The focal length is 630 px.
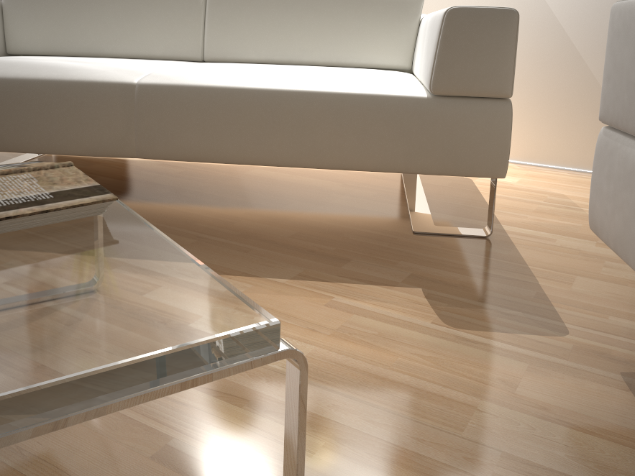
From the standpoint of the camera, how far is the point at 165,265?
2.35 feet

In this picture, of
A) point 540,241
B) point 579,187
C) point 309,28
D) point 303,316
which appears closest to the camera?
point 303,316

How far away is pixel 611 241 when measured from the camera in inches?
39.2

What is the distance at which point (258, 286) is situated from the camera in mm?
1302

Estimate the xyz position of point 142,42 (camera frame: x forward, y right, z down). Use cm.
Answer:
(201, -58, -64)

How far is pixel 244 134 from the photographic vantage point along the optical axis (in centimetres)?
146

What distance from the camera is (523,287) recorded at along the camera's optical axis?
4.41 feet

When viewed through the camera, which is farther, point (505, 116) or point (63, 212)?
point (505, 116)

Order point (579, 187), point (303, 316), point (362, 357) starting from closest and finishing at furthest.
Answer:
point (362, 357)
point (303, 316)
point (579, 187)

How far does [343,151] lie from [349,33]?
67cm

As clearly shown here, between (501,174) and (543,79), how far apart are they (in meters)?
1.18

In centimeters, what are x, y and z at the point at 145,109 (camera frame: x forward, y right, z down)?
(147, -41, -30)

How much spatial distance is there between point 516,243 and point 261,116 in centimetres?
72

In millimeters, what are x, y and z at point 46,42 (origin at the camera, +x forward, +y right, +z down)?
(2041, -915, -652)

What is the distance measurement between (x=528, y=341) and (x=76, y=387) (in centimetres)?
83

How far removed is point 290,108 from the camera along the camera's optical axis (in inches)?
56.6

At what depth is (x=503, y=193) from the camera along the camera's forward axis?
209cm

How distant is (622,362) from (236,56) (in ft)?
4.71

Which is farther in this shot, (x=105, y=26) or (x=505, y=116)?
(x=105, y=26)

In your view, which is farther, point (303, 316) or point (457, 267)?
point (457, 267)

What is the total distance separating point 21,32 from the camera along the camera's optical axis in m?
2.04

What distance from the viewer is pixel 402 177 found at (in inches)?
88.6

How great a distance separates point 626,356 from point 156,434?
0.76m
